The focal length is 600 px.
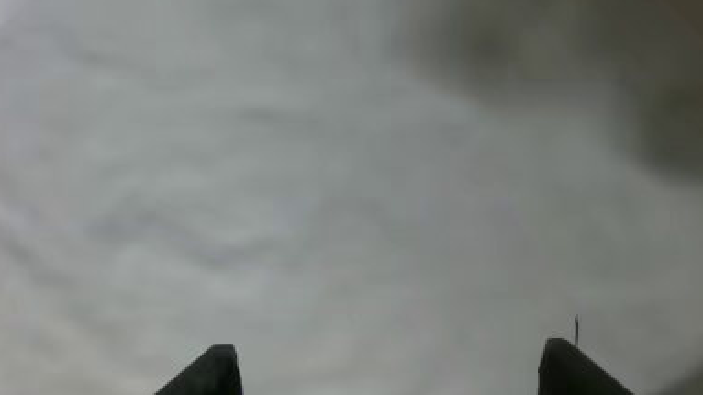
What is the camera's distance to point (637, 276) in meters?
0.130

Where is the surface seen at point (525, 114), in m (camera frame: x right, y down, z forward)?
(0.039, -0.019, 0.131)

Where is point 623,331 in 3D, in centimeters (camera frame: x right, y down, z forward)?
(6.3, 3.1, 13.5)

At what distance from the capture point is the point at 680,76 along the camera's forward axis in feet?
0.375

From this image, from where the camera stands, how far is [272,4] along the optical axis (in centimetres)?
15.4

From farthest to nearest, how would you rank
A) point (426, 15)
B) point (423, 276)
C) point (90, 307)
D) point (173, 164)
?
point (90, 307), point (173, 164), point (423, 276), point (426, 15)

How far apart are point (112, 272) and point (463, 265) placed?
12.9 centimetres

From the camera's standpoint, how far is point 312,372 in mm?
183

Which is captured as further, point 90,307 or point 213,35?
point 90,307

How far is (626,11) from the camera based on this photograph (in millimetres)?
116

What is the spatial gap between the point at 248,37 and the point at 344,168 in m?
0.044

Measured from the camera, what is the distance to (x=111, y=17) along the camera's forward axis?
18.1cm

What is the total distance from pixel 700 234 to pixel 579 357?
5.6 centimetres

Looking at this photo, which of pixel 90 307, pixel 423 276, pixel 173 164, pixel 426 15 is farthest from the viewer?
pixel 90 307

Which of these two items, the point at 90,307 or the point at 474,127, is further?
the point at 90,307

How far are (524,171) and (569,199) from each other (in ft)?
0.039

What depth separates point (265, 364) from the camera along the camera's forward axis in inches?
7.56

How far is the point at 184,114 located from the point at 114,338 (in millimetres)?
96

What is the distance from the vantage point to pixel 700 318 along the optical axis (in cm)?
12.6

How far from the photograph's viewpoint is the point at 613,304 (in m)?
0.134

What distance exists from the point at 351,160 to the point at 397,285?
3.6 cm

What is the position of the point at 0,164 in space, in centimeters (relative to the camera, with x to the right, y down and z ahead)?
(-12.9, -1.2, 22.6)

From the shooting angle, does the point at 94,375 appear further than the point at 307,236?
Yes
